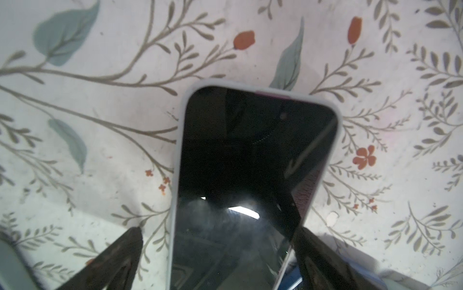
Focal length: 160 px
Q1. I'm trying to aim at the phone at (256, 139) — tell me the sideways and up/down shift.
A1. Right 2.0 centimeters, up 5.3 centimeters

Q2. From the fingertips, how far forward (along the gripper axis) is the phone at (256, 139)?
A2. About 1.1 centimeters

